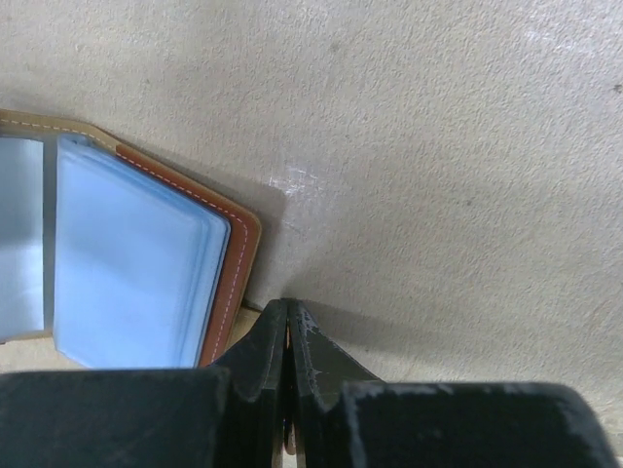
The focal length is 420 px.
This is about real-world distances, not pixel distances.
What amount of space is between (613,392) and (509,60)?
0.104 m

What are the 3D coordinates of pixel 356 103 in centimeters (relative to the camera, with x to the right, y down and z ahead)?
(1.2, -3.6, 11.8)

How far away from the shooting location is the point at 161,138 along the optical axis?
0.139 m

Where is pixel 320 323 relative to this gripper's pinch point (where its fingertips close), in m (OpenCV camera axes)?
(0.011, 0.004, 0.003)

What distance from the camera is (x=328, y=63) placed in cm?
11.6

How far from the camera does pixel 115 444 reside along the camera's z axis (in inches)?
1.14

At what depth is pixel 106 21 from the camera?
0.128 metres

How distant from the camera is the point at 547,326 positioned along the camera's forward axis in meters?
0.129

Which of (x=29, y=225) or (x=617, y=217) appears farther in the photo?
(x=29, y=225)

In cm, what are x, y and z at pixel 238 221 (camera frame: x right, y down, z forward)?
(-2.3, -0.4, 13.3)

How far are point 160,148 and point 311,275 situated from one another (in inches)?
2.61

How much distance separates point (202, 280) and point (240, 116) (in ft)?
0.178

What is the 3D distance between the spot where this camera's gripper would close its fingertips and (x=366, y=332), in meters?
0.027

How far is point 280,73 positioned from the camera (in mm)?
120

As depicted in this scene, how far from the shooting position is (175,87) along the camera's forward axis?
0.427 ft

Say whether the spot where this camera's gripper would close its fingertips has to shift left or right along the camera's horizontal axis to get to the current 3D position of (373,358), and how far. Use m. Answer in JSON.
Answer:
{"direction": "right", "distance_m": 0.030}

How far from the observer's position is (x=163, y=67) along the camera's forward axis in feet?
0.423

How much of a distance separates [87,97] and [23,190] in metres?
0.042

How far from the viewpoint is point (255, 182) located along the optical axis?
0.136 metres

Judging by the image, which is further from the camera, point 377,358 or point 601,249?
point 377,358

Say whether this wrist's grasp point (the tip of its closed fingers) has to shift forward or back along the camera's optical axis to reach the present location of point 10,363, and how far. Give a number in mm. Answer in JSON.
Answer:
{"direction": "forward", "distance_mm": 71}

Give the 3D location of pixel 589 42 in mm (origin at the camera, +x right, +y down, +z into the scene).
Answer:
(64, -44, 99)

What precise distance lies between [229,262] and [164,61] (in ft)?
0.215

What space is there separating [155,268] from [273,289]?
0.135 ft

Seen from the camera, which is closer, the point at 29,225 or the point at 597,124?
the point at 597,124
